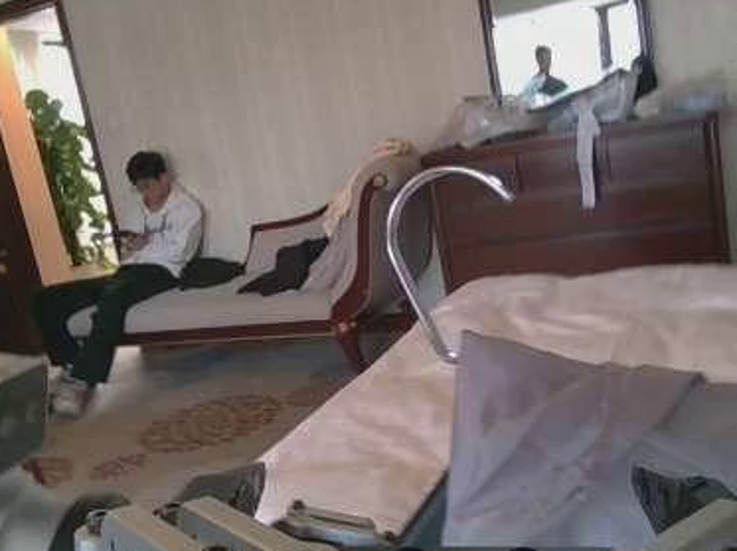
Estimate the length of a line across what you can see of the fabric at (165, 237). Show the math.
Real span ≈ 47.6 cm
Opposite edges: (158, 266), (179, 186)
Span in pixels = √((179 − 158)² + (266 − 186)²) = 83 px
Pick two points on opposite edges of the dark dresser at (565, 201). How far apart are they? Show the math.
Real span ≈ 115.0 cm
Opposite edges: (435, 215), (722, 186)
Span in pixels = √((722 − 435)² + (215 − 186)²) = 288 px
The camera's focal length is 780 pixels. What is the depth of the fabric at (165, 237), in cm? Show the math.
Depth = focal length × real span ÷ span in pixels = 780 × 47.6 ÷ 83 = 447.3 cm
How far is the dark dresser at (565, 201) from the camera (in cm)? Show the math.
Depth = focal length × real span ÷ span in pixels = 780 × 115.0 ÷ 288 = 311.5 cm
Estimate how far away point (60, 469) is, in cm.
290.9
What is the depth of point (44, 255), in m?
4.929
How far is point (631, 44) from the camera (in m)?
3.286
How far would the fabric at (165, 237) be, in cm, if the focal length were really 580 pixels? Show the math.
Depth = focal length × real span ÷ span in pixels = 580 × 47.6 ÷ 83 = 332.6 cm
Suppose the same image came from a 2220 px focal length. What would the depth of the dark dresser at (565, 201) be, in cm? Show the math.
Depth = focal length × real span ÷ span in pixels = 2220 × 115.0 ÷ 288 = 886.5 cm
